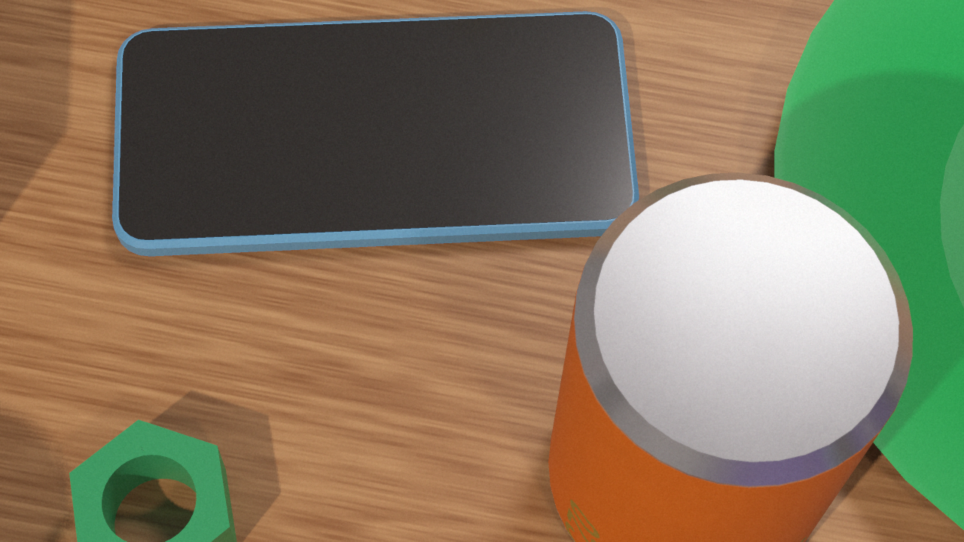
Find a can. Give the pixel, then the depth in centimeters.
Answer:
[724, 365], 38.3 centimeters

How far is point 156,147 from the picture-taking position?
1.695 ft

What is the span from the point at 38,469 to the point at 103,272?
0.196ft

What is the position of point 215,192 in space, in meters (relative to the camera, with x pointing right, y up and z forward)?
(-0.076, 0.022, 0.511)

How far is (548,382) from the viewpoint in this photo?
49.9 centimetres

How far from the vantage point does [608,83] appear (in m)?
0.529

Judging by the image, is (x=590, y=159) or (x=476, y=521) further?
(x=590, y=159)

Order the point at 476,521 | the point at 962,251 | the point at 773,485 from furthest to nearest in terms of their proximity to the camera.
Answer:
the point at 962,251, the point at 476,521, the point at 773,485

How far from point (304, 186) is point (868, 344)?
0.188 meters

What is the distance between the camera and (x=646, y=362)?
38.3 centimetres

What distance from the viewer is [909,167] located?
52.0 cm

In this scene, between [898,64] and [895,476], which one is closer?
[895,476]

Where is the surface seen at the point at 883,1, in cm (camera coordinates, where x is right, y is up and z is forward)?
(11.9, 8.0, 53.2)

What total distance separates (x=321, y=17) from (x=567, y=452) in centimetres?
17.7

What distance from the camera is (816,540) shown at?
0.482m

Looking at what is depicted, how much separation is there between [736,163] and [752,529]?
0.495 feet

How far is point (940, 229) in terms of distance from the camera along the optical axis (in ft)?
1.692

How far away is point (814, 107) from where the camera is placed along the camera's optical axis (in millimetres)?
516
